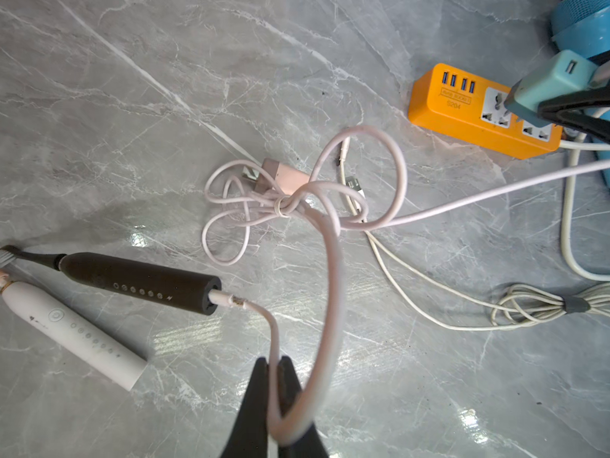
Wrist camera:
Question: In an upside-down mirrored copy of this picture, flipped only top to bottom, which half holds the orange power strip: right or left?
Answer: right

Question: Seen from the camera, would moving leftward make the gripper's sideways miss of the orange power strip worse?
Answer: yes

